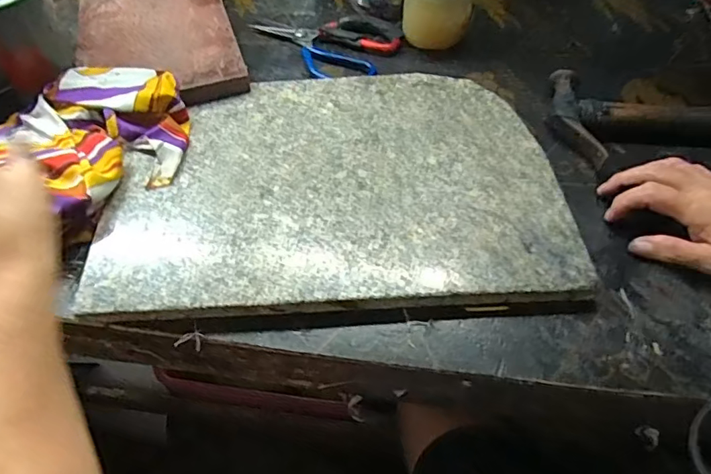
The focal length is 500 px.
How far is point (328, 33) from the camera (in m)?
0.610
